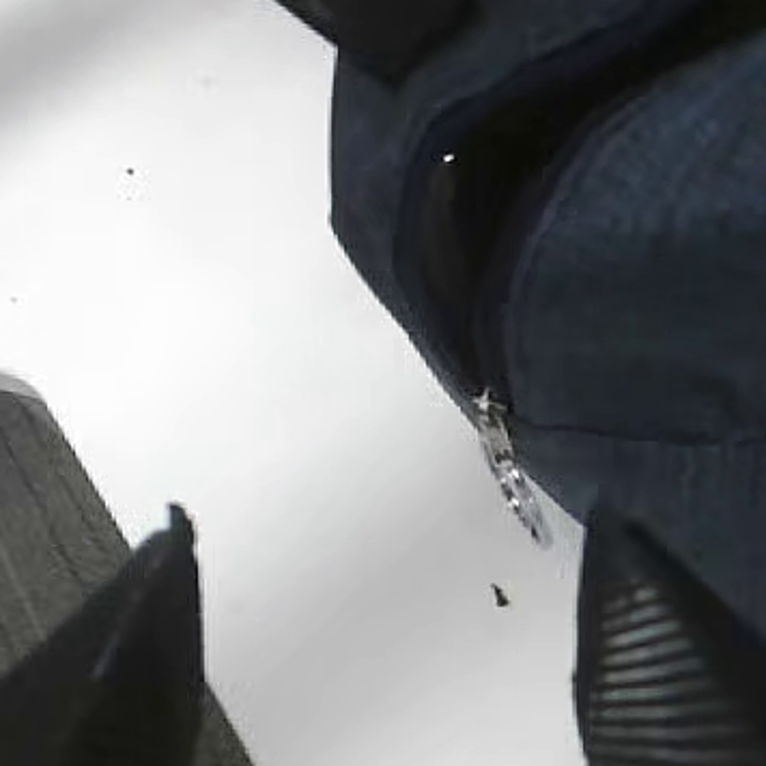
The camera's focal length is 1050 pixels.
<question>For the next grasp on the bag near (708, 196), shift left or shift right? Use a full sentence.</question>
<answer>Horizontally, the bag near (708, 196) is offset from the gripper to the right.</answer>
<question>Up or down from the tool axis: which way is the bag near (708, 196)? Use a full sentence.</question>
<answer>To aim directly at the bag near (708, 196), the end effector must shift, in its own frame, up.</answer>
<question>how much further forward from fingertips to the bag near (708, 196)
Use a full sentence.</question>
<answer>Along where the gripper points, the separation between its tips and the bag near (708, 196) is 5.0 cm.</answer>
